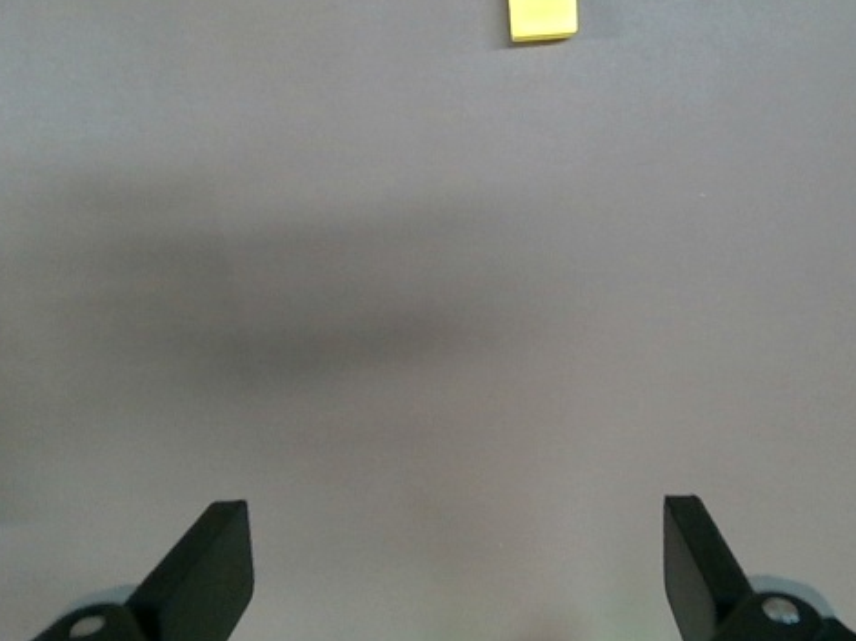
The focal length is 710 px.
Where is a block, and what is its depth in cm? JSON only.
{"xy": [542, 2], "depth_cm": 51.1}
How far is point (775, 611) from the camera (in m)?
0.10
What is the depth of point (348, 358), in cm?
62.5
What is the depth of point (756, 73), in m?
0.57
